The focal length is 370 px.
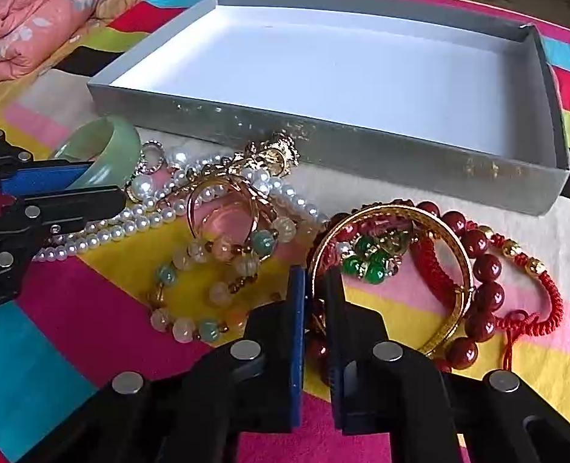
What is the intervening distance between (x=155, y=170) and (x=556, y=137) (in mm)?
214

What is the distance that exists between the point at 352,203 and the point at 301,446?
108mm

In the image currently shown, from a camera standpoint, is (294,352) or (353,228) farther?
(353,228)

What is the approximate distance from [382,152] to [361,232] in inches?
1.68

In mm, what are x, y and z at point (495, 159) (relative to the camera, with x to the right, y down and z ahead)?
(89, -29, 138)

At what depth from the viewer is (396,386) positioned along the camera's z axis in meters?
0.067

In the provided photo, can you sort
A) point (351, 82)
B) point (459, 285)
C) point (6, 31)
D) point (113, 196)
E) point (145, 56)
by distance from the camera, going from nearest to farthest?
point (459, 285) → point (113, 196) → point (351, 82) → point (145, 56) → point (6, 31)

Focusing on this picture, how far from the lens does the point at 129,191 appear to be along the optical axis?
0.607 ft

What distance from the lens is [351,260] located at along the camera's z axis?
143 millimetres

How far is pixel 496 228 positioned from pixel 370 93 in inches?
4.58

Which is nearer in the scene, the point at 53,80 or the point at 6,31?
the point at 53,80

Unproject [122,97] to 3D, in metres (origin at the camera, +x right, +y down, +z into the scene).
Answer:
(-0.106, -0.082, 0.212)

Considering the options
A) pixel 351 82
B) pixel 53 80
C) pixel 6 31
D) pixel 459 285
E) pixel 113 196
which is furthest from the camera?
pixel 6 31

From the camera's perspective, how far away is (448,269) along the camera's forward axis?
0.142 meters

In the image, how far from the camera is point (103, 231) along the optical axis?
0.173 metres

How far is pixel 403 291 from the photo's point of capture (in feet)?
0.464

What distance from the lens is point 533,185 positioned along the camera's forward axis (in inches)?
5.37

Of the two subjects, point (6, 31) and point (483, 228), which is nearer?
point (483, 228)

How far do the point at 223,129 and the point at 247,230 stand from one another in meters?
0.068

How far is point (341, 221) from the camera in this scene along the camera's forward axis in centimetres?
13.8

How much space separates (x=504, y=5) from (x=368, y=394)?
0.894 meters

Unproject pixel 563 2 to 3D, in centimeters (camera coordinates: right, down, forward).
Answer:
(72.7, -57.7, 63.2)

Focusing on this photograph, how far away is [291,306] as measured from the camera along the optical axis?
0.311 ft
